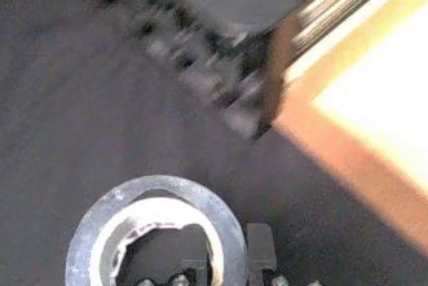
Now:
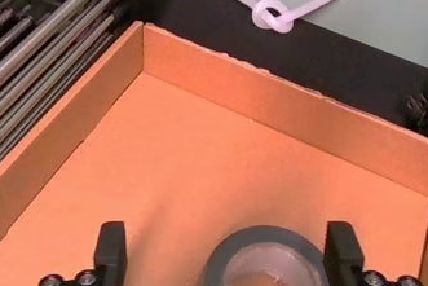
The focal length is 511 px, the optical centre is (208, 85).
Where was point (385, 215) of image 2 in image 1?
out of view
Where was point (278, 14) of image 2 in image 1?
out of view
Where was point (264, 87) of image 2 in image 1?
out of view
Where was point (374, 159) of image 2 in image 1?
out of view
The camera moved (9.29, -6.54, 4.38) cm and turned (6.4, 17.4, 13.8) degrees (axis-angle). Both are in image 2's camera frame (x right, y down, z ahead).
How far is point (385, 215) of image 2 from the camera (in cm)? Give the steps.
Same point in image 1: out of view, so can't triangulate
Depth ≈ 27.2 cm
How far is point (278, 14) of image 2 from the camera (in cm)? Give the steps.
Same point in image 1: out of view, so can't triangulate
Depth ≈ 37.2 cm
